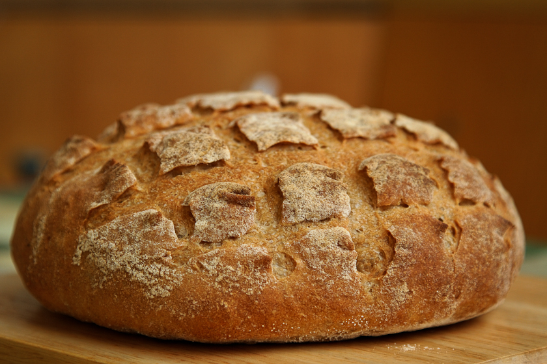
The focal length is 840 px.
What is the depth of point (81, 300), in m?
0.42
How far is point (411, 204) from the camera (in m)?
0.42
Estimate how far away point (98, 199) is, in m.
0.43
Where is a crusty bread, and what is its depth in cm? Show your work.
Location: (266, 224)
Endpoints: (19, 220), (519, 224)
Span in pixels = √((519 − 19)² + (224 − 220)²) = 500 px
Real span ≈ 25.0 cm
Distance = focal length × real span ÷ span in pixels = 840 × 25.0 ÷ 500 = 42.0 cm
